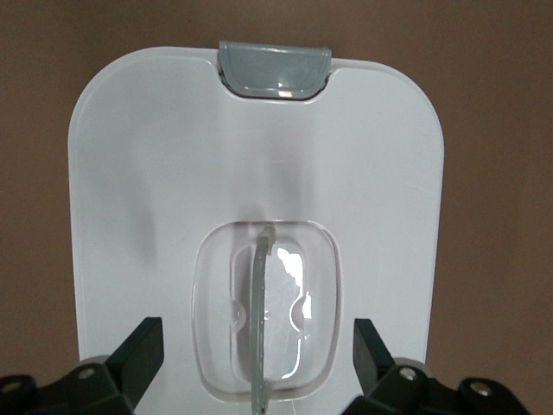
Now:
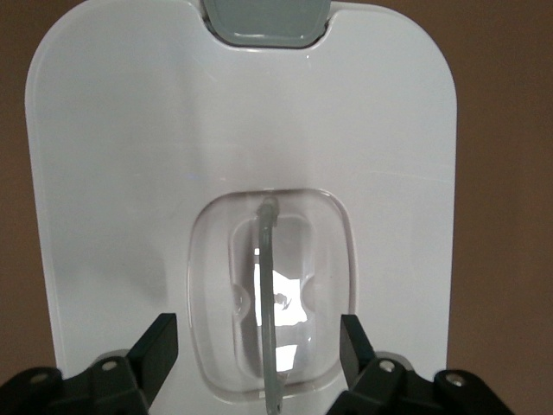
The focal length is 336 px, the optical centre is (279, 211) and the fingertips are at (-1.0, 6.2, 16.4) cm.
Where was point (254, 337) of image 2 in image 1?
[247, 346]
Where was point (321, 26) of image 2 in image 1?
[322, 81]
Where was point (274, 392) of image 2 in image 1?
[259, 396]
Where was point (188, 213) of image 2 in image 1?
[197, 237]
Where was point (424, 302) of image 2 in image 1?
[403, 323]
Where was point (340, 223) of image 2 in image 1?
[330, 252]
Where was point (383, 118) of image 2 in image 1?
[372, 161]
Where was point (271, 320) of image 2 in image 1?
[260, 331]
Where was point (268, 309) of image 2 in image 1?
[257, 321]
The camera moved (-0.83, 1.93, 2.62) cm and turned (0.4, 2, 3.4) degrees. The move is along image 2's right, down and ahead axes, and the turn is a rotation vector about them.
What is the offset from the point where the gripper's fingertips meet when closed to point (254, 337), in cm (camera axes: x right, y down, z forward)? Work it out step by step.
Same point in image 1: (247, 346)
Lens distortion: small
Without the rotation = (247, 346) rotated by (-0.4, -2, -3.4) degrees = (243, 351)
Parallax in y = 351 - 337 = 14 px
Pixels from centre = 351 - 211 = 140 px
Depth = (focal length * move down - pixels from centre * move ahead) / parallax = (336 * 1.93 - 140 * 2.62) / 14 = (648.48 - 366.8) / 14 = 281.68 / 14 = 20.1 cm
Right of the camera = (x - centre x) * depth / focal length = (254 - 279) * 20.1 / 336 = -1.5 cm
Down from the camera = (y - centre y) * depth / focal length = (337 - 211) * 20.1 / 336 = 7.5 cm
Offset = (right, down, depth) - fingertips = (-1.5, 7.5, 20.1) - (-1.0, 6.2, 16.4) = (-0.5, 1.3, 3.7) cm
Between the fingers? no
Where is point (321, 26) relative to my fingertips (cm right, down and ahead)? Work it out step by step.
Same point in image 1: (322, 81)
Lens distortion: small
Without the rotation = (322, 81) rotated by (-0.4, -2, -3.4) degrees = (302, 82)
Parallax in y = 82 - 26 = 56 px
Pixels from centre = 82 - 211 = -129 px
Depth = (focal length * move down - pixels from centre * move ahead) / parallax = (336 * 1.93 - (-129) * 2.62) / 56 = (648.48 - (-337.98)) / 56 = 986.46 / 56 = 17.6 cm
Right of the camera = (x - centre x) * depth / focal length = (321 - 279) * 17.6 / 336 = 2.2 cm
Down from the camera = (y - centre y) * depth / focal length = (26 - 211) * 17.6 / 336 = -9.7 cm
Offset = (right, down, depth) - fingertips = (2.2, -9.7, 17.6) - (-1.0, 6.2, 16.4) = (3.2, -15.9, 1.2) cm
Between the fingers? no
